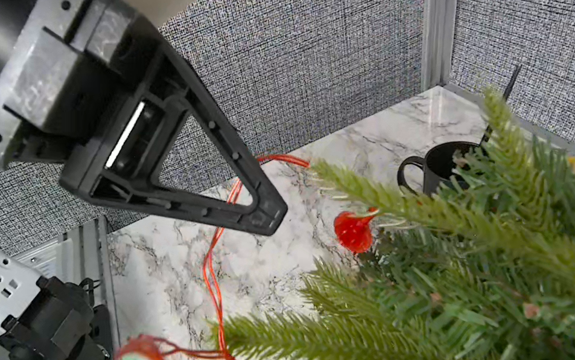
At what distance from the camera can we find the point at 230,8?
2.261 feet

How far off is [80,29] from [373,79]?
0.80 metres

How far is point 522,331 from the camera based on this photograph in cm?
15.1

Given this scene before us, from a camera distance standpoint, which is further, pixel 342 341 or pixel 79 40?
pixel 342 341

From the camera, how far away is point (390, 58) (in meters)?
0.87

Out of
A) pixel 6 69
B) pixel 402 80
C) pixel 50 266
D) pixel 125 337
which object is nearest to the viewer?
pixel 6 69

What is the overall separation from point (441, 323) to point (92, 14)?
0.16 m

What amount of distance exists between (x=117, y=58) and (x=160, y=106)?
0.03 metres

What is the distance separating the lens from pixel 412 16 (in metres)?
0.85

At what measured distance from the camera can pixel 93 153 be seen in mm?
154

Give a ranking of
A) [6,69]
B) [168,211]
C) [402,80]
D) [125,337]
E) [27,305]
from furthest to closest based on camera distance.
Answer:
[402,80], [125,337], [27,305], [168,211], [6,69]

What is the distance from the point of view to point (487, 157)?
0.607 feet

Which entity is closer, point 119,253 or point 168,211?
point 168,211

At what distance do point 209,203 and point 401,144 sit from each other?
62.8 centimetres

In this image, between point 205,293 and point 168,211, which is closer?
point 168,211

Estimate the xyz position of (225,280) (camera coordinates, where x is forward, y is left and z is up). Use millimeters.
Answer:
(588, 95, -140)

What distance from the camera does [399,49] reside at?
2.861 ft

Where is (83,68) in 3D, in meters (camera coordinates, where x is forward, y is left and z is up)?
(0.132, 0.068, 0.034)

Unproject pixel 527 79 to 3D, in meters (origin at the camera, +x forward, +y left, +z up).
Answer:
(0.736, -0.405, 0.156)

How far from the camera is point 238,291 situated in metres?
0.57

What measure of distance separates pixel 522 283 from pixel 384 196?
0.06 meters

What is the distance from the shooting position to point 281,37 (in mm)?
750

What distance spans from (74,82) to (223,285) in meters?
0.48
